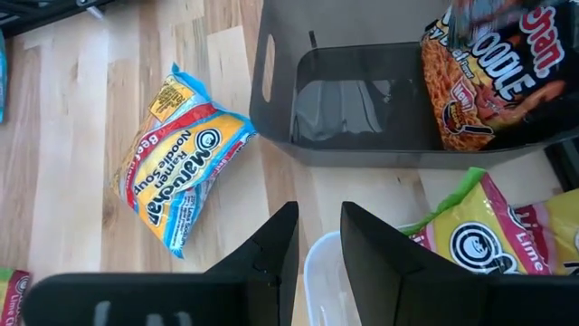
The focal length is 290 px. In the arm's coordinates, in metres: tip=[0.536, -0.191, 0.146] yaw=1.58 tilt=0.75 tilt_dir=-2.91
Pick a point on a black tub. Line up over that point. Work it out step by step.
Black tub: pixel (346, 116)
Spot straight below the gripper: (342, 249)
Gap right in the picture: about 0.012 m
Gap up in the picture: about 0.116 m
Picture right, in the arm's axes = (cos(yaw), sin(yaw)) = (cos(1.58), sin(1.58)) = (-0.009, 1.000)
Picture up, in the arm's axes = (-sin(yaw), cos(yaw)) = (-1.000, -0.009)
Move = gap right * picture right + gap up * picture up = 0.012 * (-0.009, 1.000) + 0.116 * (-1.000, -0.009) = (-0.116, 0.011) m
Goal = tip + move = (0.536, -0.191) + (-0.116, 0.011) = (0.420, -0.180) m
Length of the move = sqrt((-0.116)^2 + 0.011^2) = 0.117 m
Already lined up (within 0.02 m)? 0.117 >= 0.02, so no
